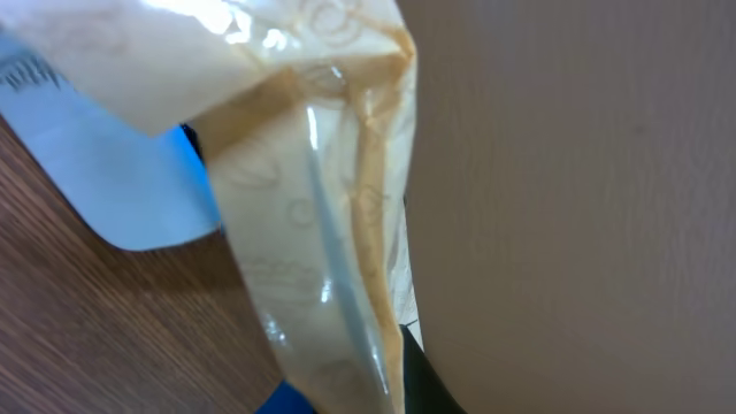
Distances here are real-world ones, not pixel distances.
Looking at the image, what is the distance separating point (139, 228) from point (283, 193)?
9.3cm

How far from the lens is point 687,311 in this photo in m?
0.26

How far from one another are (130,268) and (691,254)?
1.061ft

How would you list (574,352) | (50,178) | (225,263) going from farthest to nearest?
(574,352)
(225,263)
(50,178)

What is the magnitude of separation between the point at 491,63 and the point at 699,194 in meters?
0.14

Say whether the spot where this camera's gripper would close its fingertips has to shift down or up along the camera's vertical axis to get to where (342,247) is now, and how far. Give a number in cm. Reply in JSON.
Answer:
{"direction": "up", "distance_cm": 2.6}

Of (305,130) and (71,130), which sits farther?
(71,130)

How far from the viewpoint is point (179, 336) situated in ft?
0.61

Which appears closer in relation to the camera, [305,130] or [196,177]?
[305,130]

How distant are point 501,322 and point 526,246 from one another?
0.10 m

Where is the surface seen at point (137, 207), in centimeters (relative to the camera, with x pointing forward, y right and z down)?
(13.5, -8.3, 0.1)

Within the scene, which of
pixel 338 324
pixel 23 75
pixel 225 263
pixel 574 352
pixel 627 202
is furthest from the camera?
pixel 574 352

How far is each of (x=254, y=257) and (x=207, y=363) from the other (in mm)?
154

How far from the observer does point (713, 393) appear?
0.29m

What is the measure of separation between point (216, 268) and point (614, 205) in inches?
9.72

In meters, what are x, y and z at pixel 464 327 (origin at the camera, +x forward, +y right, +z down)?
(0.369, 0.099, 0.120)

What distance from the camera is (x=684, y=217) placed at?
225 mm

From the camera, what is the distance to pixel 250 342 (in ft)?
0.73

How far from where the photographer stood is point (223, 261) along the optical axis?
0.21m

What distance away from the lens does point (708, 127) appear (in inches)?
7.61

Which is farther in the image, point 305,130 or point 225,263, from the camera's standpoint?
point 225,263

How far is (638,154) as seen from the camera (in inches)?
8.44

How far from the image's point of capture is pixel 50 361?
0.14 metres

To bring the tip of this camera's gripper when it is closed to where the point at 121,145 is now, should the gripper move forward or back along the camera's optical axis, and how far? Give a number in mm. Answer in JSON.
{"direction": "forward", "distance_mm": 27}

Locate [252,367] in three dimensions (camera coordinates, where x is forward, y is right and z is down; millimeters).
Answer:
(222, -67, 97)

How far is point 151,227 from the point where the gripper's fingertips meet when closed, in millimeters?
93

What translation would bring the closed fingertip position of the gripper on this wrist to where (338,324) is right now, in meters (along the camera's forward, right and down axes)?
(-0.019, -0.005, -0.011)
